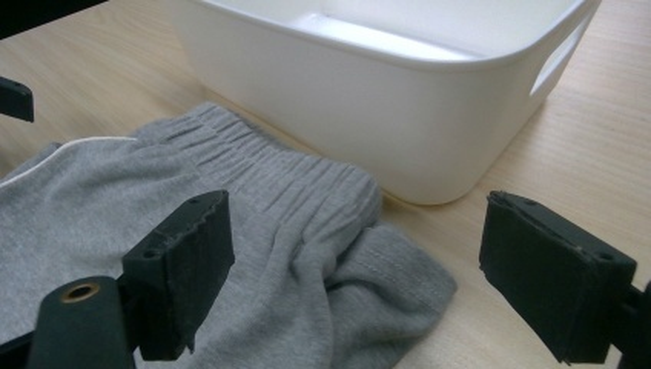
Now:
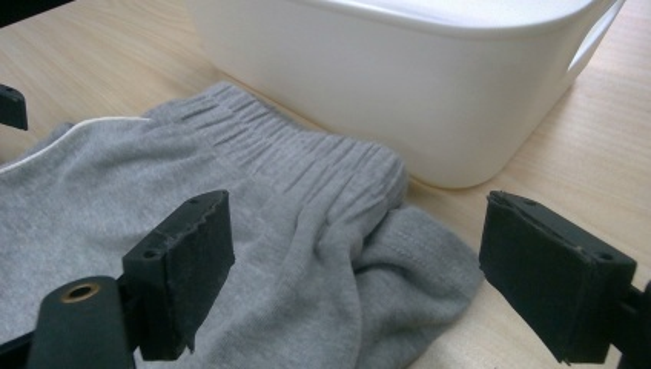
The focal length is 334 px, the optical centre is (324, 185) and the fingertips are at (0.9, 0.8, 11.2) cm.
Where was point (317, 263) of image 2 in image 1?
[292, 281]
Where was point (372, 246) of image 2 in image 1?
[346, 263]
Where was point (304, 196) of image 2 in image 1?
[282, 215]
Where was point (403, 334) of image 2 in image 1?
[374, 347]
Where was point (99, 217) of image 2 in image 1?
[84, 235]
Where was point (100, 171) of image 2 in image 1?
[86, 190]
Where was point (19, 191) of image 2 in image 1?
[5, 210]
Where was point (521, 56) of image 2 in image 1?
[480, 86]
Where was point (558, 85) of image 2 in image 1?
[525, 106]
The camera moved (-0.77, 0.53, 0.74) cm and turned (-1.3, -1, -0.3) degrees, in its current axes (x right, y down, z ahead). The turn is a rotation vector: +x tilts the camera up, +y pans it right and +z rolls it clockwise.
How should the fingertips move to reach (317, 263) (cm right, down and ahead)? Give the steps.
Match in image 1: (292, 281)
Lens distortion: small
With the camera's turn undone = (292, 281) rotated by (1.3, 1, 0.3) degrees = (298, 273)
Parallax in x = 298 - 317 = -19 px
Pixels from centre = 298 - 324 = -26 px
Depth = (focal length × move right - pixels from centre × move ahead) / parallax = (334 × (-0.77) - (-26) × 0.74) / (-19) = (-257.18 - (-19.24)) / (-19) = -237.94 / (-19) = 12.5 cm
Right of the camera = (x - centre x) × depth / focal length = (317 - 324) × 12.5 / 334 = -0.3 cm
Down from the camera = (y - centre y) × depth / focal length = (263 - 185) × 12.5 / 334 = 2.9 cm
Offset = (right, down, depth) - fingertips = (-0.3, 2.9, 12.5) - (0.9, 0.8, 11.2) = (-1.2, 2.1, 1.3) cm
Would closing now pinch that exact spot? no
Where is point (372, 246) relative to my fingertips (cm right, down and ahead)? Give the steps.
Match in image 1: (346, 263)
Lens distortion: small
With the camera's turn undone = (346, 263) rotated by (1.3, 1, 0.3) degrees = (351, 255)
Parallax in x = 351 - 372 = -21 px
Pixels from centre = 351 - 324 = 27 px
Depth = (focal length × move right - pixels from centre × move ahead) / parallax = (334 × (-0.77) - 27 × 0.74) / (-21) = (-257.18 - 19.98) / (-21) = -277.16 / (-21) = 13.2 cm
Right of the camera = (x - centre x) × depth / focal length = (372 - 324) × 13.2 / 334 = 1.9 cm
Down from the camera = (y - centre y) × depth / focal length = (246 - 185) × 13.2 / 334 = 2.4 cm
Offset = (right, down, depth) - fingertips = (1.9, 2.4, 13.2) - (0.9, 0.8, 11.2) = (1.0, 1.6, 2.0) cm
Would closing now pinch that exact spot? no
